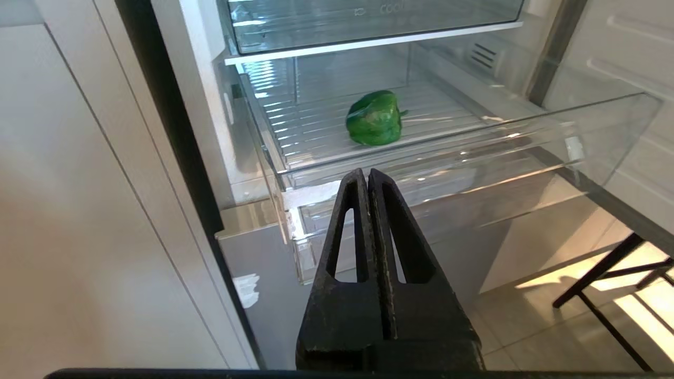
Q: Distance of the surface at (83, 313) from the lens?
1: 56.7 cm 2: 121.1 cm 3: 26.6 cm 4: 258.3 cm
A: 1
Q: Distance of the surface at (18, 43) from the lens?
1: 16.0 cm 2: 33.5 cm
A: 2
Q: Distance of the surface at (15, 142) from the lens?
1: 57.2 cm 2: 85.3 cm 3: 38.4 cm 4: 127.3 cm
A: 3
Q: Distance of the surface at (151, 43) from the lens?
1: 72.3 cm 2: 38.8 cm
A: 2
Q: Distance of the surface at (21, 21) from the lens?
1: 32.8 cm 2: 15.3 cm
A: 1
Q: Distance of the surface at (228, 99) from the lens?
1: 44.6 cm 2: 20.1 cm 3: 30.0 cm 4: 66.3 cm
A: 1
